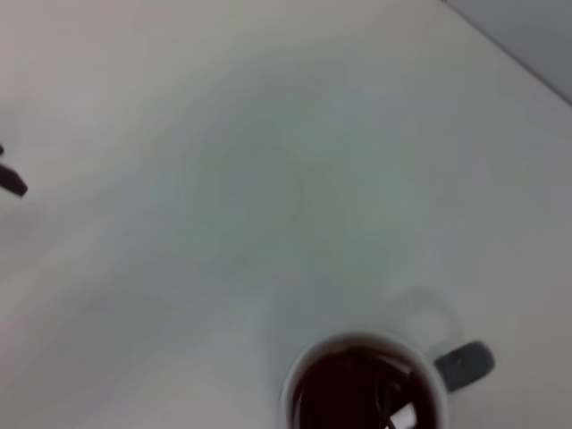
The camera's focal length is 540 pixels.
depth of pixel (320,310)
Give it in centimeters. Approx. 36.2 cm.
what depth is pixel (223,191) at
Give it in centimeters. Approx. 40.7 cm.
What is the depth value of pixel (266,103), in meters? Approx. 0.436 m.
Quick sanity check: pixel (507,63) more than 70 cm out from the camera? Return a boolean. False
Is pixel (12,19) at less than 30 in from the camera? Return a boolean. True
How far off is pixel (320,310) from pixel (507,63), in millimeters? Approx. 243 mm.
